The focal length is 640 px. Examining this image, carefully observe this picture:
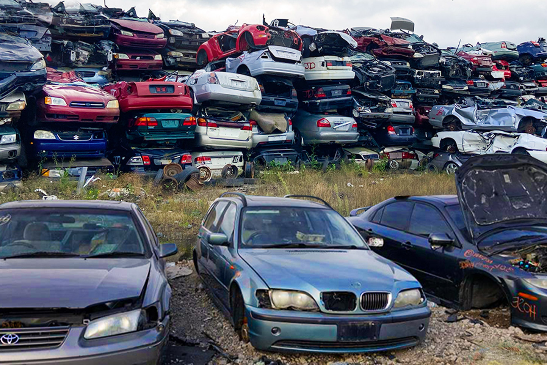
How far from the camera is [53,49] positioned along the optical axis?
19.8 m

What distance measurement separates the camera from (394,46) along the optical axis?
81.7ft

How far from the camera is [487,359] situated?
5.53 meters

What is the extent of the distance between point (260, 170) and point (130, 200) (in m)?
5.24

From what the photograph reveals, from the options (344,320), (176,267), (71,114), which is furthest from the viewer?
(71,114)

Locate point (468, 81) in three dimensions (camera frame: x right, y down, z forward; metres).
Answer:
(8.14, -4.24, 26.64)

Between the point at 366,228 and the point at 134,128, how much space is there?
9.95 m

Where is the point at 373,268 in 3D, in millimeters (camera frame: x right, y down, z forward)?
(913, 782, 5833)

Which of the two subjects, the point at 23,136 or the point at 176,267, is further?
the point at 23,136

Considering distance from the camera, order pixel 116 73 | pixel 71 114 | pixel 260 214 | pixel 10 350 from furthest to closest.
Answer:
pixel 116 73 > pixel 71 114 > pixel 260 214 > pixel 10 350

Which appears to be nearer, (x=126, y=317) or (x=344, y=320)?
(x=126, y=317)

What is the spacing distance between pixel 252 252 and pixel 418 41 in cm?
2243

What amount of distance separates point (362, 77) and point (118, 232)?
17.6m

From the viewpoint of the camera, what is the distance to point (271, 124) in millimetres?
19434

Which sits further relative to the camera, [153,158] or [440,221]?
[153,158]

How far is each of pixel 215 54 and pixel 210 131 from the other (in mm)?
5020

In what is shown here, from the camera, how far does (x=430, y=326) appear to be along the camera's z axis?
646cm

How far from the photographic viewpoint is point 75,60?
63.5 ft

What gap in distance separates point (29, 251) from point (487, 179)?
4948 mm

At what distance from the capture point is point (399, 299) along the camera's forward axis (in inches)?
216

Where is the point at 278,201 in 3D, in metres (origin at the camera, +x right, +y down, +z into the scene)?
(0.05, 0.21, 7.03)

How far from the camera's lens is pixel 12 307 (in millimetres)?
4051

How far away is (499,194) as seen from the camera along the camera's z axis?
7.32 metres
